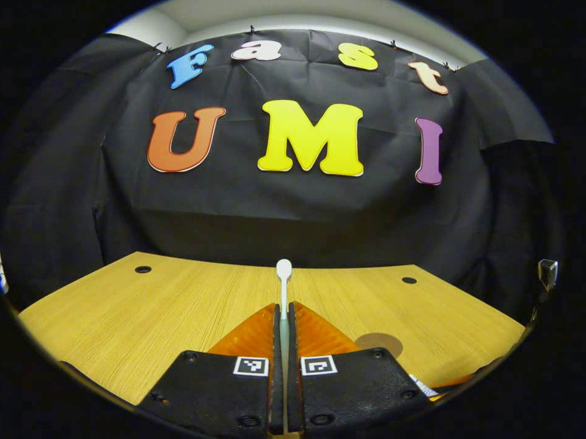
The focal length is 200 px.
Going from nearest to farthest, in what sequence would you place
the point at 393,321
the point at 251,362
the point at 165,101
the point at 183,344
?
1. the point at 251,362
2. the point at 183,344
3. the point at 393,321
4. the point at 165,101

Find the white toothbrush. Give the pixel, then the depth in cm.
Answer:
(283,271), 17.1 cm

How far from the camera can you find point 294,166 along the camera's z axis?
22.84 inches

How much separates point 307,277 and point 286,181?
12.66 inches

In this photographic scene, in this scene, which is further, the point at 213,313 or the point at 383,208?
the point at 383,208

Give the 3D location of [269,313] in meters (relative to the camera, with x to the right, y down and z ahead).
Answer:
(-0.016, 0.075, 0.123)

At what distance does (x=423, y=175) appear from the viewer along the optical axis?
23.62 inches

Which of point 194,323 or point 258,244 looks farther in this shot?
point 258,244

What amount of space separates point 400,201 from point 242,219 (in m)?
0.533

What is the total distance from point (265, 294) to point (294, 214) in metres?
0.275

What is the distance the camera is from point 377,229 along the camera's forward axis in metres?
0.607

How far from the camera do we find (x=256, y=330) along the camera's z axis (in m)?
0.100

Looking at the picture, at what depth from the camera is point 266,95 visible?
555 millimetres

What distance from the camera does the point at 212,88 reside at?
540 millimetres

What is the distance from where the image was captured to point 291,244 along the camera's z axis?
0.580m

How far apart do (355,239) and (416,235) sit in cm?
26.3

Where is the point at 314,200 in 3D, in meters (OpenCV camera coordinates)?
(0.065, -0.066, 0.584)

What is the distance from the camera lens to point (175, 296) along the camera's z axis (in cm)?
33.5

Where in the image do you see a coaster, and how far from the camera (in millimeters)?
(380, 343), 241 millimeters
